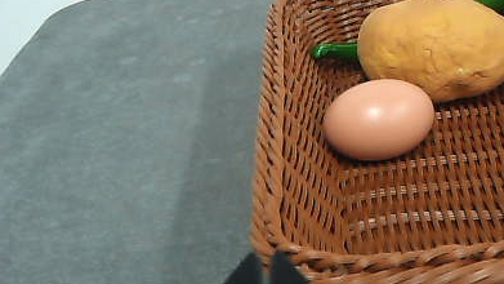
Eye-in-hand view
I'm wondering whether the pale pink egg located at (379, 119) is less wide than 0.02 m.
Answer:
no
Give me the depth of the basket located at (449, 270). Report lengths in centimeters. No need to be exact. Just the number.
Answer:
19
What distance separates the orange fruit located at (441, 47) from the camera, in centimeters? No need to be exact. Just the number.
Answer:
32
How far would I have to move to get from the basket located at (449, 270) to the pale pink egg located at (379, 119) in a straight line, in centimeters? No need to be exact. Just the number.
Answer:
12
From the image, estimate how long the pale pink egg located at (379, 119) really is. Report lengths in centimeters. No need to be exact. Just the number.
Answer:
6
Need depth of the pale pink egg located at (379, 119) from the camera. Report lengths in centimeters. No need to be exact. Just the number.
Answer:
30
